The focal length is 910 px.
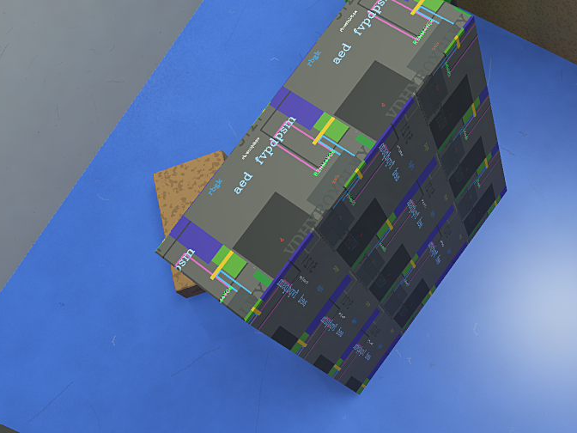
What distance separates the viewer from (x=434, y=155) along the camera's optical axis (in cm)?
44.3

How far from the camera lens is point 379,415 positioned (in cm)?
56.6

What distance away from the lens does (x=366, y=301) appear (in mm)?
482

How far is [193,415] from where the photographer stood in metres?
0.601

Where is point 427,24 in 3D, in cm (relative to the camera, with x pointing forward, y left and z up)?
(39.2, -6.0, 8.3)

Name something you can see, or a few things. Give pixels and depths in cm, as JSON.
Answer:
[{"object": "box", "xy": [352, 187], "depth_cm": 38.6}]

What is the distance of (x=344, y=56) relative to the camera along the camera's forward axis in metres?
0.399

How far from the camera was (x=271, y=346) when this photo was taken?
0.600 metres

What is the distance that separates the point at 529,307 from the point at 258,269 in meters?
0.246

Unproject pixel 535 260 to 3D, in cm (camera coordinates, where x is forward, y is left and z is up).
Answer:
(56.8, -15.5, -2.8)

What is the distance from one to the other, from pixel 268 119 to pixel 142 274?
0.902 feet

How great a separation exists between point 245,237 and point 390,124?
3.06 inches

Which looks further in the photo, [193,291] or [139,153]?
[139,153]

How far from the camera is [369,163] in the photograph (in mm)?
386

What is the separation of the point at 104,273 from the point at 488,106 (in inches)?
12.40

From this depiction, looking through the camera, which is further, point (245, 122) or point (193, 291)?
point (245, 122)

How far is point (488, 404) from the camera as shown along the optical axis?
54.9 cm
